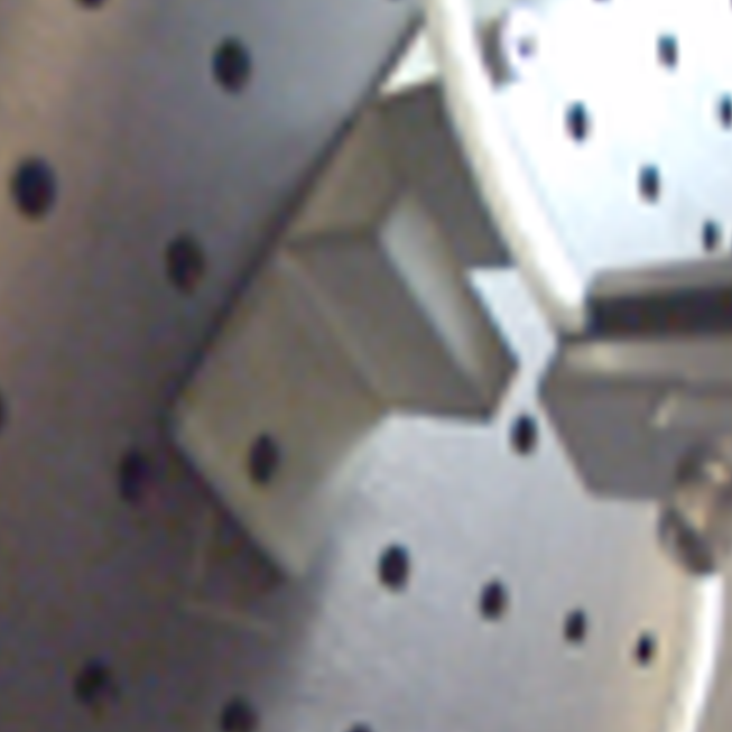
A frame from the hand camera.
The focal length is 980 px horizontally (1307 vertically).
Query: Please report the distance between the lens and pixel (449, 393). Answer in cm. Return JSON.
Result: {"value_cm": 14.5}
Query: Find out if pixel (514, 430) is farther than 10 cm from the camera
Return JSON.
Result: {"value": true}
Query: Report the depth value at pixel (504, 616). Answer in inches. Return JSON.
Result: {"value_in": 7.2}
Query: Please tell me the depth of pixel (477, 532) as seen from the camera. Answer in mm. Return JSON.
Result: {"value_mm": 179}
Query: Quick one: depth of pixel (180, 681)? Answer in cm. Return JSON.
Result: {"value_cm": 14.4}
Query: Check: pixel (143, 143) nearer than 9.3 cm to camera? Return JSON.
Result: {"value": false}
